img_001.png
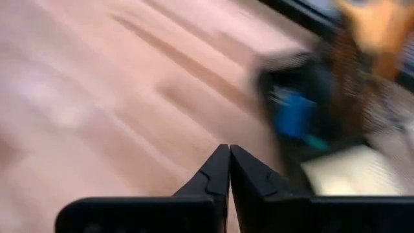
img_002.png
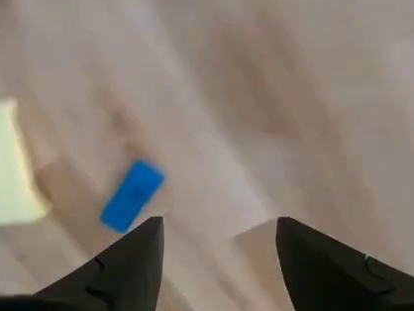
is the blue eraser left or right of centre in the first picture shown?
Right
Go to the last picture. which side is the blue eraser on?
Left
